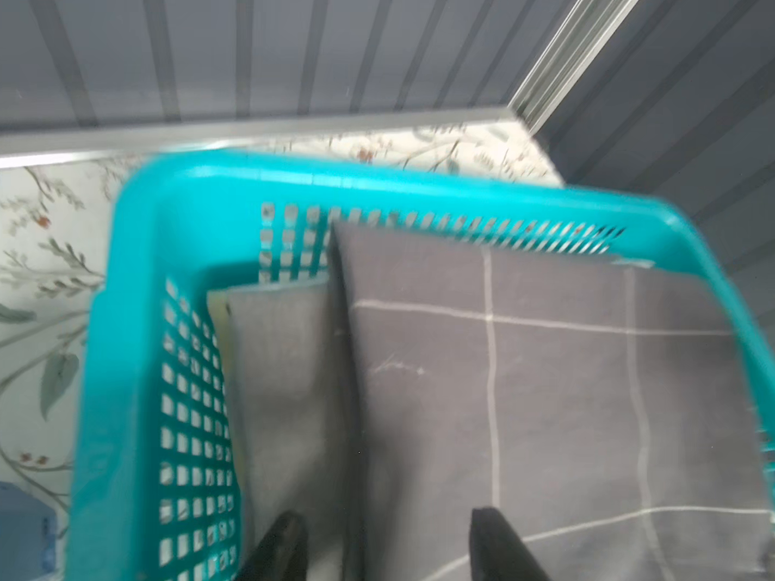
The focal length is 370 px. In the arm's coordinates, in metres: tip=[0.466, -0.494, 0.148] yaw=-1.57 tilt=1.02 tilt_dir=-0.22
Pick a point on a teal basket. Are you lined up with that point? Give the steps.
Teal basket: pixel (223, 219)
Where the gripper would land if it went straight down: (343, 528)
Offset right in the image ≈ -0.062 m
Offset up in the image ≈ 0.114 m
Image right, in the arm's axes = (cos(yaw), sin(yaw)) = (cos(-1.57), sin(-1.57)) = (0.001, -1.000)
Image up, in the arm's axes = (-sin(yaw), cos(yaw)) = (1.000, 0.001)
Move = offset right · image right + offset up · image up = -0.062 · (0.001, -1.000) + 0.114 · (1.000, 0.001) = (0.114, 0.062) m
New position = tip + move = (0.466, -0.494) + (0.114, 0.062) = (0.580, -0.432) m
Distance to move = √(0.114² + 0.062²) = 0.130 m
Lined up (within 0.02 m)? 0.130 ≥ 0.02, so no
